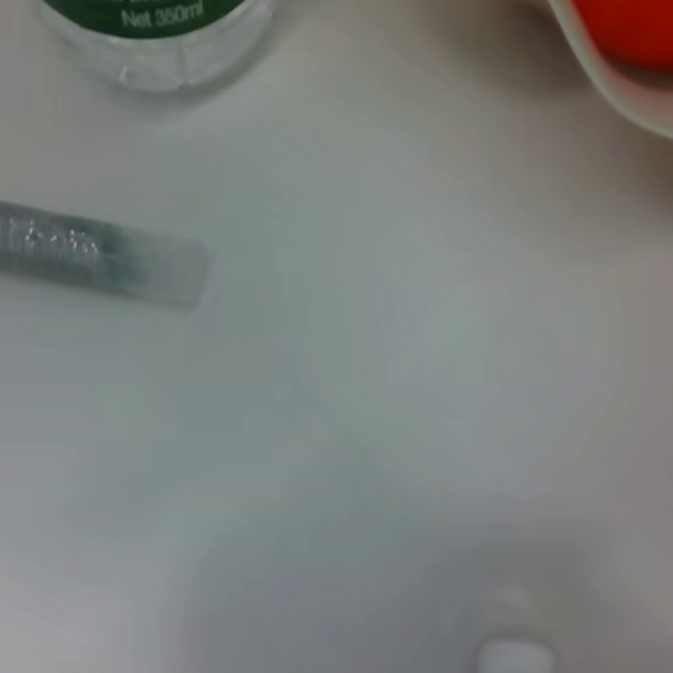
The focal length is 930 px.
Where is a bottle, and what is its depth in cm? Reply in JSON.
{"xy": [147, 40], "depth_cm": 19.7}
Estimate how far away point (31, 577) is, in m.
0.200
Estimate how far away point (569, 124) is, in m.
0.228
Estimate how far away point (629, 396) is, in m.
0.211
